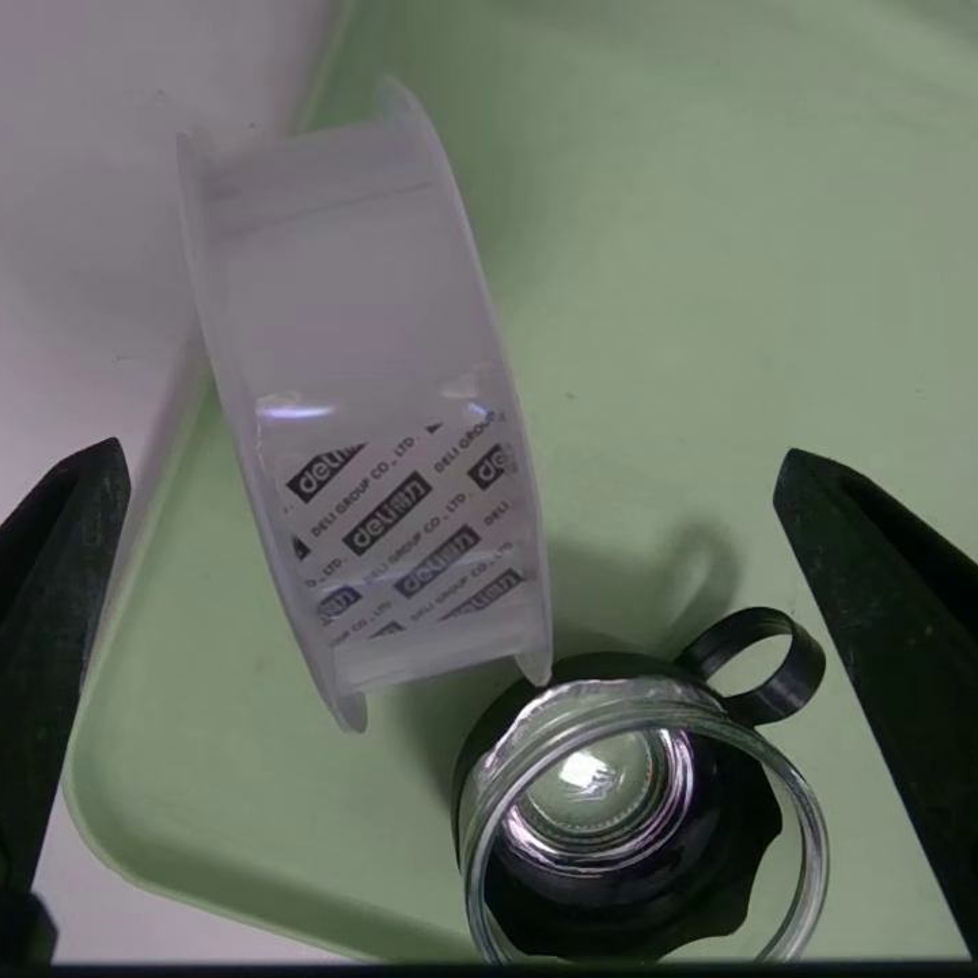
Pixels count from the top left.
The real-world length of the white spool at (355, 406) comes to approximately 8.2 centimetres.
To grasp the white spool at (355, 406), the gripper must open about 3.6 centimetres.
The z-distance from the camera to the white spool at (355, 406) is 11.1 centimetres.
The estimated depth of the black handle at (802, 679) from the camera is 18.6 centimetres.
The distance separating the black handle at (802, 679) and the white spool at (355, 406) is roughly 13.0 centimetres.
